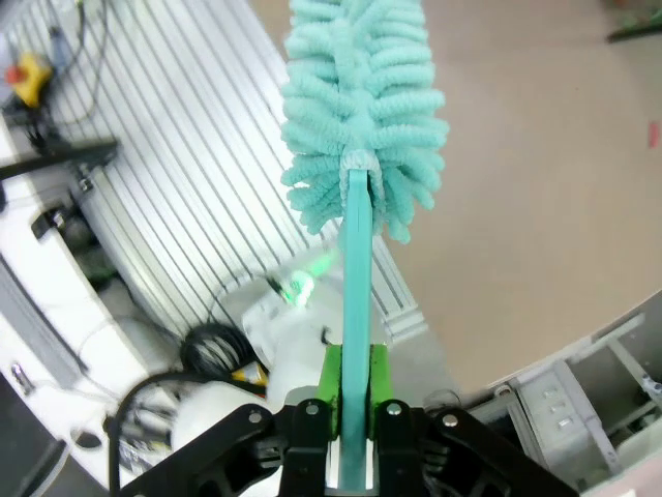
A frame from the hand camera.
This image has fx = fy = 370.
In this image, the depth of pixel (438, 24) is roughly 0.357 m.
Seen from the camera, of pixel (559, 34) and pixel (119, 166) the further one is pixel (119, 166).
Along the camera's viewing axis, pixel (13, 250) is 0.567 m out.
